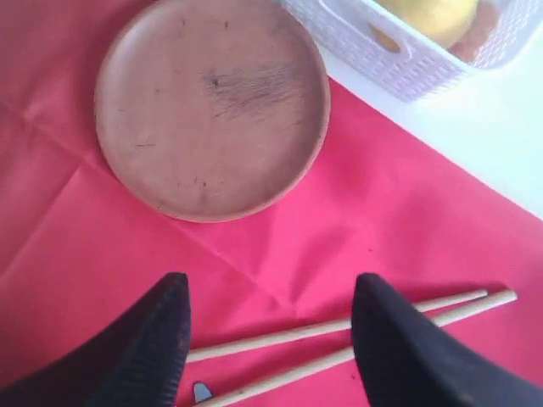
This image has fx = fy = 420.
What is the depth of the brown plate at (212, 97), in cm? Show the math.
True span ~ 14.9 cm
Opposite edges: (96, 110), (328, 110)
Span in the image = 328 - 96 = 232 px
Distance = focal length * true span / span in the image = 420 * 14.9 / 232 = 27.0 cm
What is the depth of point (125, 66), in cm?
27.3
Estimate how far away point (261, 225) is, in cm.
27.3
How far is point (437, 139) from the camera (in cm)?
28.3
